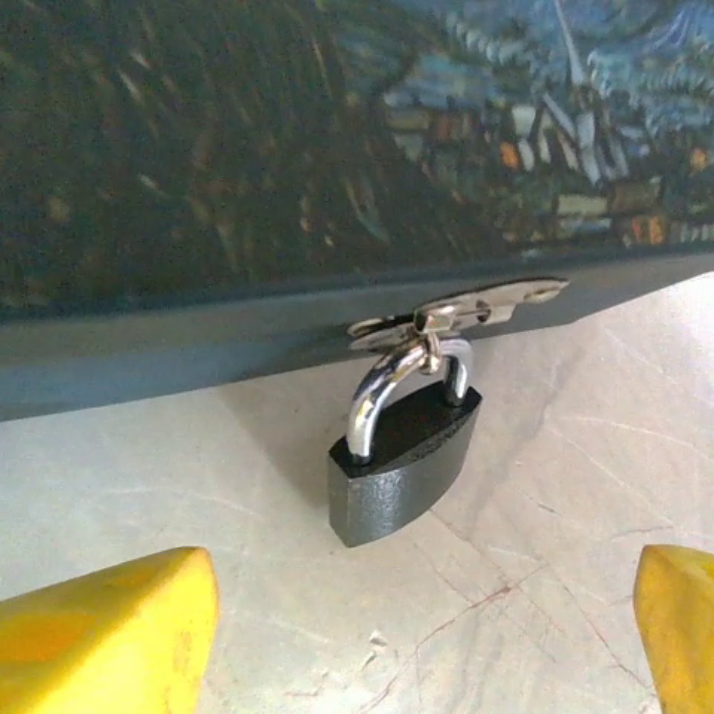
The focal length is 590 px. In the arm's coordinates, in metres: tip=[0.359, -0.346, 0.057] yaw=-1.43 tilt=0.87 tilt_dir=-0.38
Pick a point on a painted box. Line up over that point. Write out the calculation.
Painted box: pixel (400, 134)
Going straight down, the gripper lands at: (337, 566)
Error right in the image ≈ -0.026 m, ignoring height (the point only appears right of the landing spot because of the viewpoint)
Error up in the image ≈ 0.046 m
Image right, in the arm's axes = (cos(yaw), sin(yaw)) = (cos(-1.43), sin(-1.43)) = (0.140, -0.990)
Image up, in the arm's axes = (-sin(yaw), cos(yaw)) = (0.990, 0.140)
Move = error right × image right + error up × image up = -0.026 × (0.140, -0.990) + 0.046 × (0.990, 0.140) = (0.042, 0.032) m
Target = tip + move = (0.359, -0.346) + (0.042, 0.032) = (0.401, -0.314) m
Length of the move = √(0.042² + 0.032²) = 0.053 m
Already lined up (within 0.02 m)? 0.053 ≥ 0.02, so no
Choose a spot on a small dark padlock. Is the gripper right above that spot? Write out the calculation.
Small dark padlock: pixel (400, 466)
Going straight down, the gripper lands at: (337, 566)
Error right in the image ≈ -0.001 m
Error up in the image ≈ 0.018 m
Image right, in the arm's axes = (cos(yaw), sin(yaw)) = (cos(-1.43), sin(-1.43)) = (0.140, -0.990)
Image up, in the arm's axes = (-sin(yaw), cos(yaw)) = (0.990, 0.140)
Move = error right × image right + error up × image up = -0.001 × (0.140, -0.990) + 0.018 × (0.990, 0.140) = (0.018, 0.004) m
Target = tip + move = (0.359, -0.346) + (0.018, 0.004) = (0.377, -0.342) m
Length of the move = √(0.018² + 0.004²) = 0.018 m
Lined up (within 0.02 m)? 0.018 < 0.02, so yes
